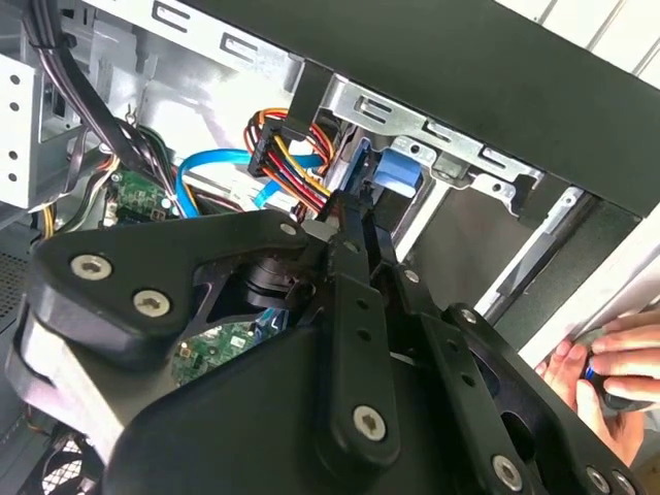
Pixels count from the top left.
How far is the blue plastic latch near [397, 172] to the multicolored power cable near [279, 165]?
5 centimetres
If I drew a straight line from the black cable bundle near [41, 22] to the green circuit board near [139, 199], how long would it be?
18 centimetres
